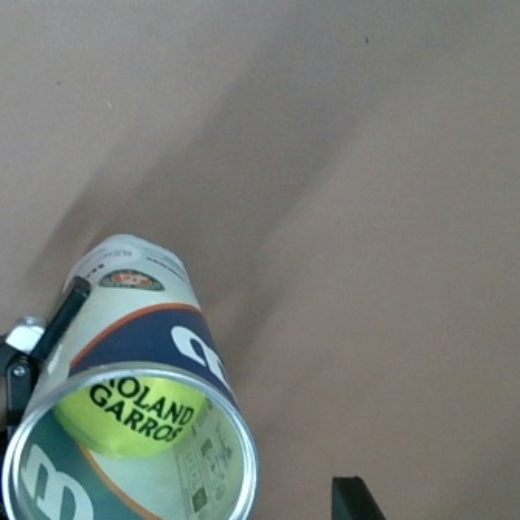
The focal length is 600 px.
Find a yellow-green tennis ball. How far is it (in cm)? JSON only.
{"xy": [124, 416], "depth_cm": 23.6}
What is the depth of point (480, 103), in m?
0.374
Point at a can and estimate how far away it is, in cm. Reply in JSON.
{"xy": [128, 492], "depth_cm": 23.1}
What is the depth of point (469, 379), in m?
0.436
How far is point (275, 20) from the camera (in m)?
0.340
